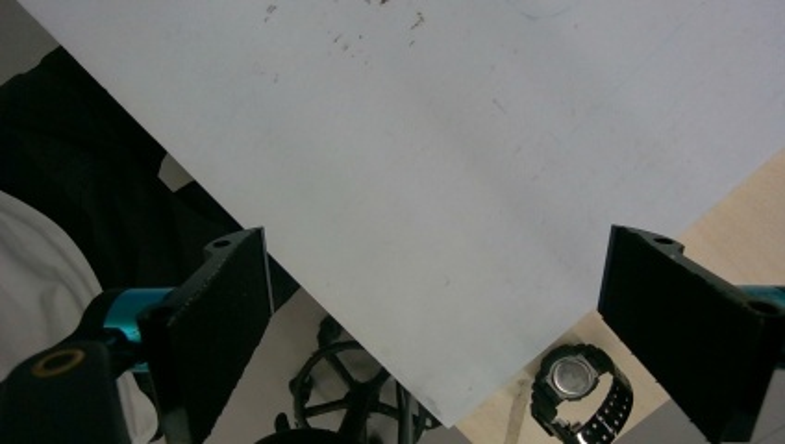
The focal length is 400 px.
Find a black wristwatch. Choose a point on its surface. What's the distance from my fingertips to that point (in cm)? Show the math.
Where the fingertips would meet: at (423, 245), depth ≈ 11.2 cm
Black wristwatch: at (573, 389), depth ≈ 35.9 cm
Ahead = object depth - fingertip depth = 35.9 - 11.2 = 24.7 cm
Right of the fingertips ≈ 15.4 cm
Down from the fingertips ≈ 14.5 cm
Distance = √(ahead² + right² + down²) = √(24.7² + 15.4² + 14.5²) = 32.5 cm
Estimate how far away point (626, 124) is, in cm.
32.6
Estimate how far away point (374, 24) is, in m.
0.34
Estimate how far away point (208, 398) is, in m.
0.07
